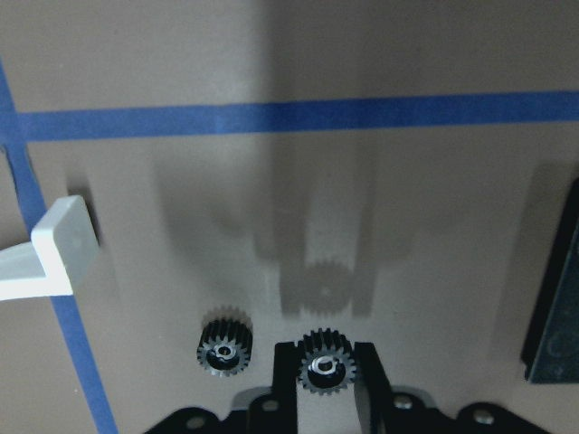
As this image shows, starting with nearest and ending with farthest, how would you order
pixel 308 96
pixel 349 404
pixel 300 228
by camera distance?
pixel 349 404
pixel 308 96
pixel 300 228

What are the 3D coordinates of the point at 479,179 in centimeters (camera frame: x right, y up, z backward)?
(6.6, 1.4, -14.7)

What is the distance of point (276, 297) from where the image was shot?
0.169 metres

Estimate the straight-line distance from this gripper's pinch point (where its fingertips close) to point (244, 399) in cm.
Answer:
5.4

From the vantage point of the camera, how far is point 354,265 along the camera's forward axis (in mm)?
162

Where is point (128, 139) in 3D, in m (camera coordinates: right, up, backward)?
(-0.055, 0.027, -0.142)

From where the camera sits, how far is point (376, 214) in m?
0.153

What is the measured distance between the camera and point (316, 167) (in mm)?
145

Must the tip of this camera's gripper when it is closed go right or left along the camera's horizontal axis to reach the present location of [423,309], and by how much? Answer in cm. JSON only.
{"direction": "right", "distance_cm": 4.1}

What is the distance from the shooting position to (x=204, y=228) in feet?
0.511

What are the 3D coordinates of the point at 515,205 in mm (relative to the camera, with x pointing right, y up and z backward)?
(80, 5, -151)

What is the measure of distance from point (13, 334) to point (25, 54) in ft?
0.382

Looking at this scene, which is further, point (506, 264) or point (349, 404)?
point (506, 264)

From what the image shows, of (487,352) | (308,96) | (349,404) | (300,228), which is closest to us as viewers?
(349,404)

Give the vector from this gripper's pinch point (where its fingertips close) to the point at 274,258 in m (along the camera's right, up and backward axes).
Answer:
(-0.019, 0.042, -0.001)

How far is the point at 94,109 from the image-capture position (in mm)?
137

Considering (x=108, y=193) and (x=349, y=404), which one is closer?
(x=349, y=404)

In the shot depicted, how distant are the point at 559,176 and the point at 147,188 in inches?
5.69

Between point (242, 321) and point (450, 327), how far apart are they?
0.284 ft

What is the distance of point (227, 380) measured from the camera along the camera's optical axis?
0.188 metres

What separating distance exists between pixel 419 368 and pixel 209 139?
0.132 metres

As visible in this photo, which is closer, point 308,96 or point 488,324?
point 308,96

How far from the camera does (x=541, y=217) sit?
0.500 feet

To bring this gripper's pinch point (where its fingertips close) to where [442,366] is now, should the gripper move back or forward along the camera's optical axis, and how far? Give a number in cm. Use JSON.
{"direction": "forward", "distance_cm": 2.3}

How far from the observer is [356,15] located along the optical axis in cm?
12.5

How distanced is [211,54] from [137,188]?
0.054 meters

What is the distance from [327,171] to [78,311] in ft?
0.384
